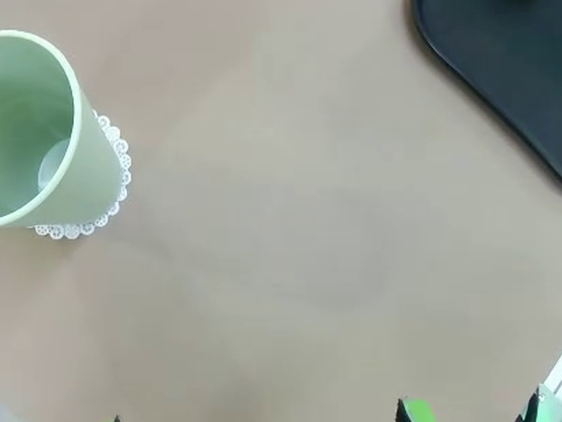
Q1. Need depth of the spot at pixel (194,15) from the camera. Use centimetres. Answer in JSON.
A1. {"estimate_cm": 36.1}

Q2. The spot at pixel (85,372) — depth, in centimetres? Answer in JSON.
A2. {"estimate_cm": 32.6}

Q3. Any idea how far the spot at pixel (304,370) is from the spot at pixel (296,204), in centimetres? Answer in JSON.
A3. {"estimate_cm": 12.2}

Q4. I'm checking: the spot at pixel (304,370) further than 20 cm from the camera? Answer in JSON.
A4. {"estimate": true}

